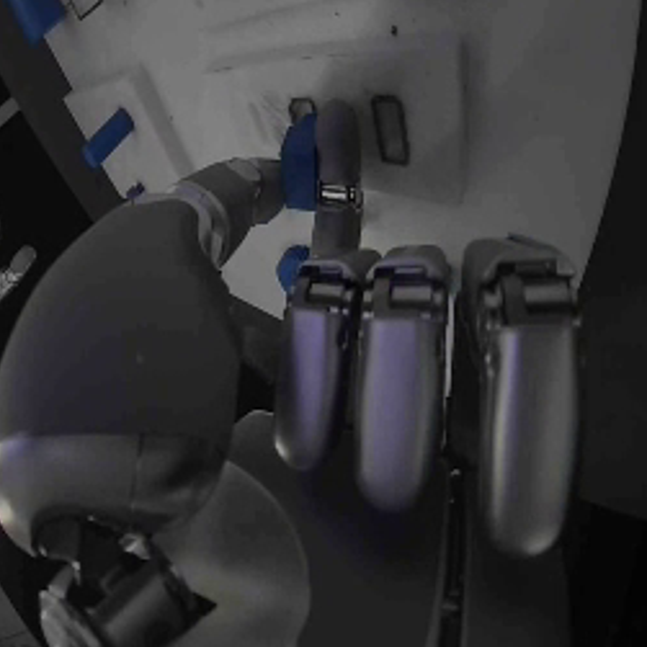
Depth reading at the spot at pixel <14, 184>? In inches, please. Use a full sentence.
The spot at pixel <14, 184> has a depth from the camera of 40.4 in.
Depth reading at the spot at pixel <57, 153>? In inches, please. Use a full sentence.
Along the camera's viewing axis, the spot at pixel <57, 153> is 17.6 in out.
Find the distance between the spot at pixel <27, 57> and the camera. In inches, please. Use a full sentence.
The camera is separated from the spot at pixel <27, 57> by 10.5 in.
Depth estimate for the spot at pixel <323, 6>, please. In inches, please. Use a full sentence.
Seen from the camera, the spot at pixel <323, 6> lies at a depth of 3.9 in.
